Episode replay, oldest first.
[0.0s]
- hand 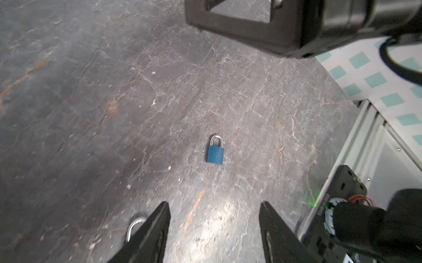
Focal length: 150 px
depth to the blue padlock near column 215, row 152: 22.1 centimeters
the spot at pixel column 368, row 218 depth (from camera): 19.7 centimeters
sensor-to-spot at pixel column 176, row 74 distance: 24.6 centimeters
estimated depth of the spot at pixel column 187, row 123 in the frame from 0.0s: 23.0 centimeters
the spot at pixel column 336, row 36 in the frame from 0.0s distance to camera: 6.2 centimeters
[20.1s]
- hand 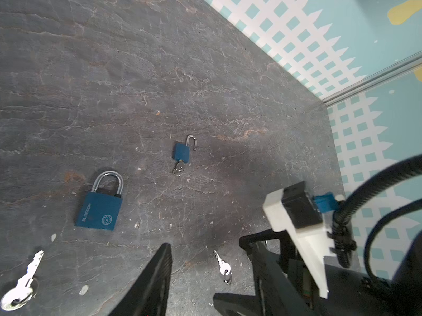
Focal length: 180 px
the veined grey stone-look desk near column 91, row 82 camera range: 23.6 centimeters
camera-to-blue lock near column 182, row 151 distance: 28.1 centimeters
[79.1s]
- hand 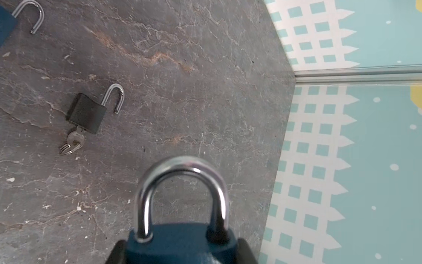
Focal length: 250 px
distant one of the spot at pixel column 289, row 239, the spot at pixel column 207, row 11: the spot at pixel column 289, row 239
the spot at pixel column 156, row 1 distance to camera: 30.7 centimeters
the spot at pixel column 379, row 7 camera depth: 57.7 centimeters
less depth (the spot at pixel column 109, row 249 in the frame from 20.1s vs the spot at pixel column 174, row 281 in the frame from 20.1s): the spot at pixel column 109, row 249 in the frame from 20.1s
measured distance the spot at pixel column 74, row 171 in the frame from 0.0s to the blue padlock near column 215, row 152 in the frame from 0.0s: 17.6 centimeters
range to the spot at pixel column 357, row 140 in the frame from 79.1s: 71.3 centimeters
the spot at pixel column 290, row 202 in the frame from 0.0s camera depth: 25.0 centimeters
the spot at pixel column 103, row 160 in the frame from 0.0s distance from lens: 18.7 centimeters
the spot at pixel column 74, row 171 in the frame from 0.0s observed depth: 17.6 centimeters
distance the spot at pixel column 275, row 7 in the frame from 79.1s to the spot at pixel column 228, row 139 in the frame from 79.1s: 36.0 centimeters
